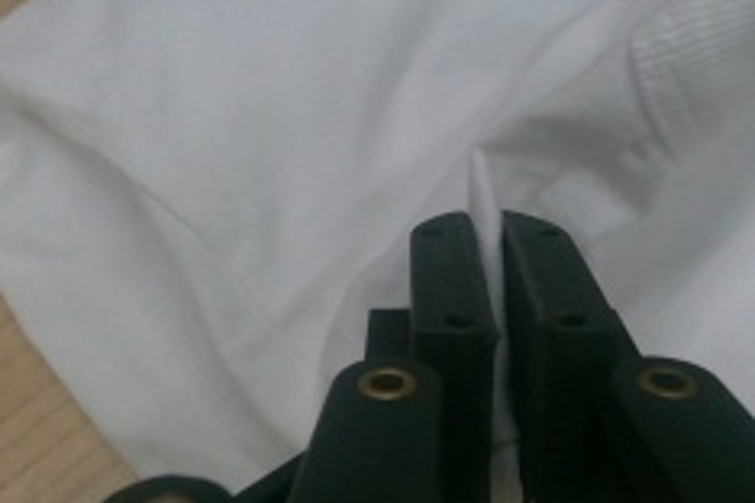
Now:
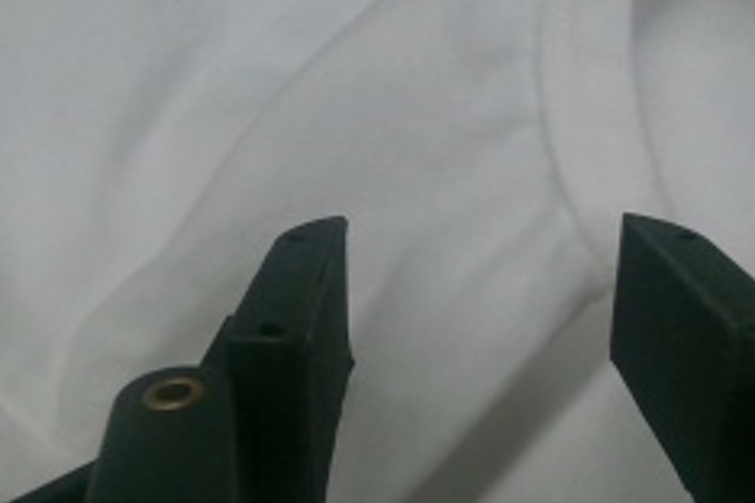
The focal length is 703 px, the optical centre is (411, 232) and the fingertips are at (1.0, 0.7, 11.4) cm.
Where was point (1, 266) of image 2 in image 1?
[274, 198]
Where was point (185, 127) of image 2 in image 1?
[442, 74]
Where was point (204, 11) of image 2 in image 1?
out of view
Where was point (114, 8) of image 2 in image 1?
out of view
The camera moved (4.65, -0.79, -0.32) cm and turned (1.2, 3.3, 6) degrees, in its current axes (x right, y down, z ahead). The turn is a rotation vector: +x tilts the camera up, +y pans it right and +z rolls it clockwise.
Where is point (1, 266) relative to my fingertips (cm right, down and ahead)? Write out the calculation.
In image 1: (274, 198)
Lens distortion: small
With the camera's turn undone = (274, 198) rotated by (-1.2, -3.3, -6) degrees = (230, 229)
Shift in x = 230 − 1 = 229 px
Pixels from centre = 230 − 411 = -181 px
Depth = (focal length × move right − pixels from centre × move ahead) / shift = (703 × 4.65 − (-181) × (-0.32)) / 229 = (3268.95 − 57.92) / 229 = 3211.03 / 229 = 14.0 cm
Right of the camera = (x − centre x) × depth / focal length = (1 − 411) × 14.0 / 703 = -8.2 cm
Down from the camera = (y − centre y) × depth / focal length = (266 − 232) × 14.0 / 703 = 0.7 cm
From the fingertips = (right, down, depth) − fingertips = (-8.2, 0.7, 14.0) − (1.0, 0.7, 11.4) = (-9.2, 0.0, 2.6) cm
Is that point where the fingertips would close? no
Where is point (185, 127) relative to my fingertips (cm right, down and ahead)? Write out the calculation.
In image 1: (442, 74)
Lens distortion: small
With the camera's turn undone = (442, 74) rotated by (-1.2, -3.3, -6) degrees = (386, 89)
Shift in x = 386 − 185 = 201 px
Pixels from centre = 386 − 411 = -25 px
Depth = (focal length × move right − pixels from centre × move ahead) / shift = (703 × 4.65 − (-25) × (-0.32)) / 201 = (3268.95 − 8) / 201 = 3260.95 / 201 = 16.2 cm
Right of the camera = (x − centre x) × depth / focal length = (185 − 411) × 16.2 / 703 = -5.2 cm
Down from the camera = (y − centre y) × depth / focal length = (127 − 232) × 16.2 / 703 = -2.4 cm
From the fingertips = (right, down, depth) − fingertips = (-5.2, -2.4, 16.2) − (1.0, 0.7, 11.4) = (-6.2, -3.1, 4.8) cm
Is that point where the fingertips would close? no
